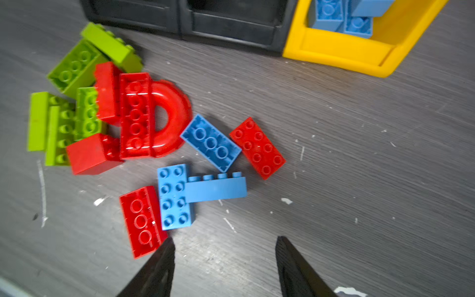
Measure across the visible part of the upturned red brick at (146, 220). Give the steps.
Physical span ≈ 3.6 cm
Opposite edges: (126, 226), (160, 217)
Span in the image = √((160 − 126)² + (226 − 217)²) = 35 px
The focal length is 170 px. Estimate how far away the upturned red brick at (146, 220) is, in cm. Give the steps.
Depth = focal length × physical span / span in the image = 170 × 3.6 / 35 = 17.5 cm
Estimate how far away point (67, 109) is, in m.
0.210
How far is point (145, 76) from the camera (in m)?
0.202
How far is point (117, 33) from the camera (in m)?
0.232
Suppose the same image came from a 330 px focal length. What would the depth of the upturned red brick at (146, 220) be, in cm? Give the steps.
Depth = focal length × physical span / span in the image = 330 × 3.6 / 35 = 33.9 cm
